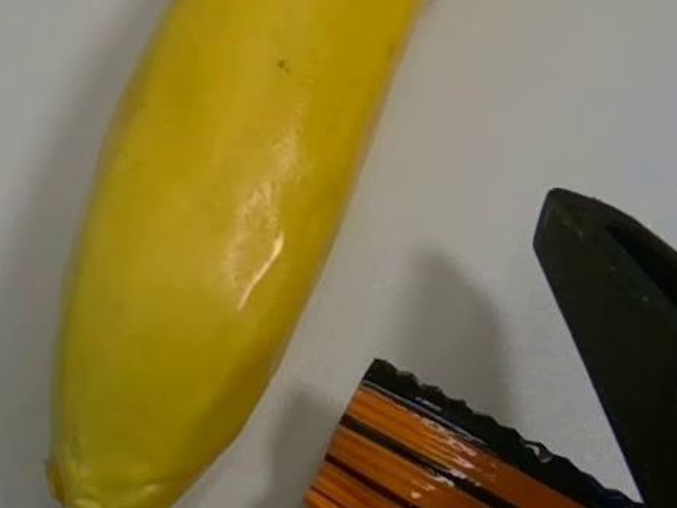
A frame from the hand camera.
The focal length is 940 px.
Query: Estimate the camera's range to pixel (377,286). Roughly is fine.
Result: 160 mm.
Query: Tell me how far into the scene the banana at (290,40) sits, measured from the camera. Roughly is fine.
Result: 134 mm.
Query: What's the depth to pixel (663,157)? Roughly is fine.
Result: 176 mm.
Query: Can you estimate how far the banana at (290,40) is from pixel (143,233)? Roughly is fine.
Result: 35 mm.
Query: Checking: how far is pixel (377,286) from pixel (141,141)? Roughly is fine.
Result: 50 mm.
